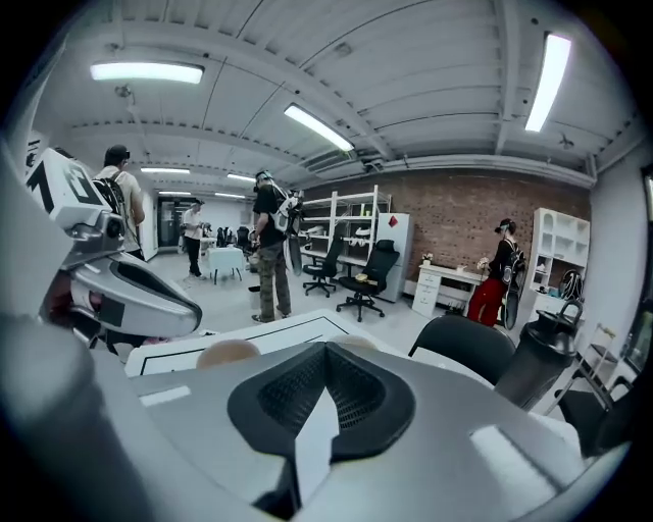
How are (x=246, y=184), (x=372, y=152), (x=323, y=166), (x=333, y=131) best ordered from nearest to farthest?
(x=333, y=131) → (x=372, y=152) → (x=323, y=166) → (x=246, y=184)

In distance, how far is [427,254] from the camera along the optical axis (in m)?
2.488

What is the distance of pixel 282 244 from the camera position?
1571 mm

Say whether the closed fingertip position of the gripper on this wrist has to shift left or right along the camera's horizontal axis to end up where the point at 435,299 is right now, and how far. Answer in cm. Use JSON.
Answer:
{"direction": "right", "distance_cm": 164.0}

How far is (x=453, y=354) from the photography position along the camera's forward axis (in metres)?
0.464

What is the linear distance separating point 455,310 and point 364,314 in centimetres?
159.8

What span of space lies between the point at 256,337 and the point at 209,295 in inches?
101.93

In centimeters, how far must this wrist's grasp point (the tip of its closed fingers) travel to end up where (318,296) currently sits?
256.0

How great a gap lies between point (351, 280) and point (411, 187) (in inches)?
85.41

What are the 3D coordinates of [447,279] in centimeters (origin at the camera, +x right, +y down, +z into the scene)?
(202.2, 24.8, 219.5)

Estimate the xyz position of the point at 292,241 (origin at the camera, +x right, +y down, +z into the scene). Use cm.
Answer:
(-36.4, -25.4, 160.1)

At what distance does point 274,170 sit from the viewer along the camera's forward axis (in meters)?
3.836

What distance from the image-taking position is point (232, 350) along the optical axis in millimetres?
263

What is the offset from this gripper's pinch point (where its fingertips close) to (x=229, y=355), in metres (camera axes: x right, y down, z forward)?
(-0.191, 0.131, 0.150)

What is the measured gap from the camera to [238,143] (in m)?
2.188

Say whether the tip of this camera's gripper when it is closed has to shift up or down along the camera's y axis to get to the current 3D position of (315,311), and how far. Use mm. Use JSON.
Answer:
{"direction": "down", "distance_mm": 114}

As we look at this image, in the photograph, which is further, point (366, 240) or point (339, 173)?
point (339, 173)

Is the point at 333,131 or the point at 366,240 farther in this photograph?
the point at 366,240

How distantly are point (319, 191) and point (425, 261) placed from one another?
132.16 inches

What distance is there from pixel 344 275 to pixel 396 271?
133.9cm

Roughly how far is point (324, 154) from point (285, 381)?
3600 millimetres

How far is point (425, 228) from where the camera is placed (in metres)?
2.463

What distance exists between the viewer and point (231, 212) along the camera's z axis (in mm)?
5601

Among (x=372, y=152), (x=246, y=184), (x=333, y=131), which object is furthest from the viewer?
(x=246, y=184)

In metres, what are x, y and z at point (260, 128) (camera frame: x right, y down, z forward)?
(-1.121, -2.320, 1.999)

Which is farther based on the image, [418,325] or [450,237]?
[450,237]

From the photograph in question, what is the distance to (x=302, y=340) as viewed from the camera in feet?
1.246
